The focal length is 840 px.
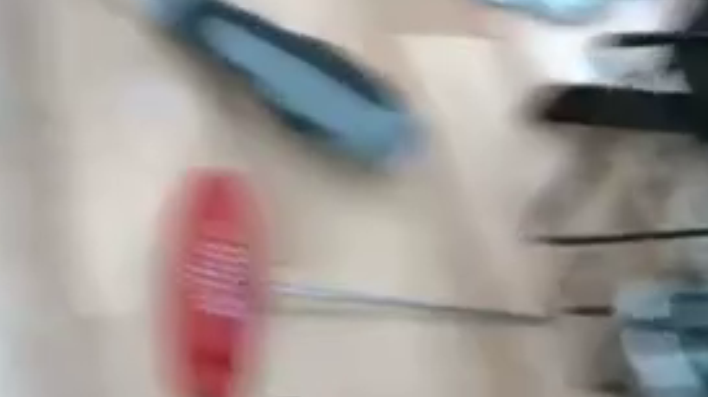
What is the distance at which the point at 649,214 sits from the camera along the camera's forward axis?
0.34 metres

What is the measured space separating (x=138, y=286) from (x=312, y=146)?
87 mm

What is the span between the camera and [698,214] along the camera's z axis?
351mm

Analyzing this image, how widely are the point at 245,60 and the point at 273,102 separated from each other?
0.056ft

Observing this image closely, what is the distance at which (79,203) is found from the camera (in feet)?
0.84

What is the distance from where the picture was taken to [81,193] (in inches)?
10.23

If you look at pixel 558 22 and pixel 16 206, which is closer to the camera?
pixel 16 206

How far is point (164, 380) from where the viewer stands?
9.05 inches

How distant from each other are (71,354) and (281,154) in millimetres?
104

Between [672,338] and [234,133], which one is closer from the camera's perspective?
[672,338]

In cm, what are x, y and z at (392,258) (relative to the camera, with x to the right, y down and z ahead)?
(1.3, 2.1, 28.3)

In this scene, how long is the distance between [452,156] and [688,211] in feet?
0.35

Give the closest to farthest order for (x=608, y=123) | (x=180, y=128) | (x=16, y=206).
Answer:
1. (x=16, y=206)
2. (x=180, y=128)
3. (x=608, y=123)

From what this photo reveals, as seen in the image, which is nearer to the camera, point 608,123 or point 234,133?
point 234,133

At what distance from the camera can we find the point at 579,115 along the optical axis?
35.3 centimetres

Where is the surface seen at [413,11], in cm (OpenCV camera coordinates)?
(2.6, -7.9, 37.0)

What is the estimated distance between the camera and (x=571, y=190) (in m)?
0.33

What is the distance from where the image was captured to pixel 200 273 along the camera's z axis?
23.6 centimetres

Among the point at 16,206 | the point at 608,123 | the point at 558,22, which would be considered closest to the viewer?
the point at 16,206

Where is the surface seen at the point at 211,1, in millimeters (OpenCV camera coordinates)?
(-50, -68, 304)

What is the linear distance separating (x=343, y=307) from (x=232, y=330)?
46mm

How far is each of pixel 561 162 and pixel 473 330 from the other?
9.9 cm

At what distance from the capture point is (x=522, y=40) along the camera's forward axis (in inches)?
15.10
